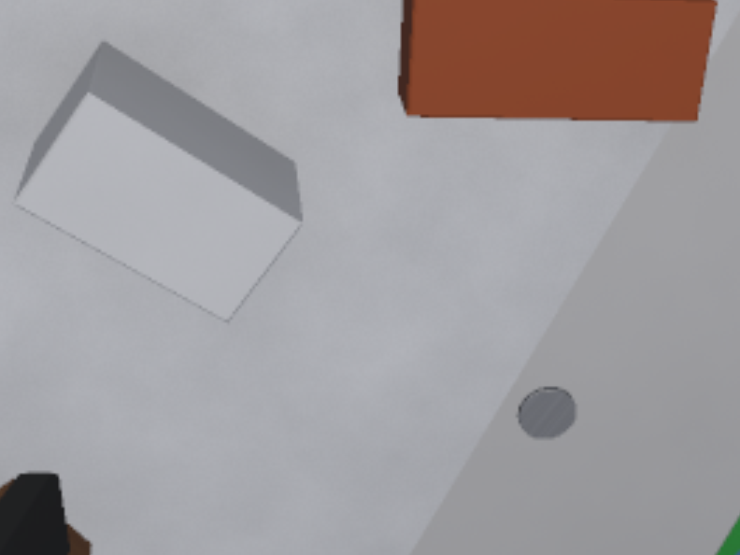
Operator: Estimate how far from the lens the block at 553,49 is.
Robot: 314 millimetres.
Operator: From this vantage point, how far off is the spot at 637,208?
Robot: 360 millimetres.
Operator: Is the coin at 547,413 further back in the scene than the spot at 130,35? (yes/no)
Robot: Yes.
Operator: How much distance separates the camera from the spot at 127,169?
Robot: 296 millimetres.
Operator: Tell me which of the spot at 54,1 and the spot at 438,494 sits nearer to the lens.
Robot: The spot at 54,1.
